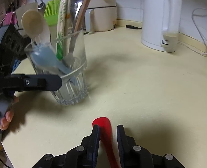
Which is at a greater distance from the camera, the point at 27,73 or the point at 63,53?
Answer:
the point at 27,73
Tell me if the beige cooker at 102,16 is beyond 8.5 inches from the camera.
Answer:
yes
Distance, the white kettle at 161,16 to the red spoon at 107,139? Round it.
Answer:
about 13 inches
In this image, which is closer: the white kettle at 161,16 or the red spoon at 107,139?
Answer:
the red spoon
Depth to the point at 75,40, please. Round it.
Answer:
about 5 inches
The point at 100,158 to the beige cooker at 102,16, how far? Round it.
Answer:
about 21 inches
